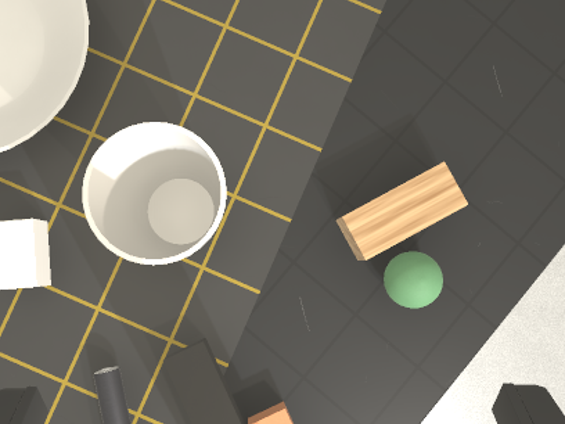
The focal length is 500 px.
- Compute the depth of the cup at (x=154, y=193) in camera coordinates. Roughly is fine.
- Maybe 36 cm.
- Could you figure out which of the ball at (x=413, y=279) and the spot at (x=406, y=28) is farther away?
- The farther one is the spot at (x=406, y=28).
- Would you say the block at (x=402, y=212) sits under 60 cm away from the camera?
- yep
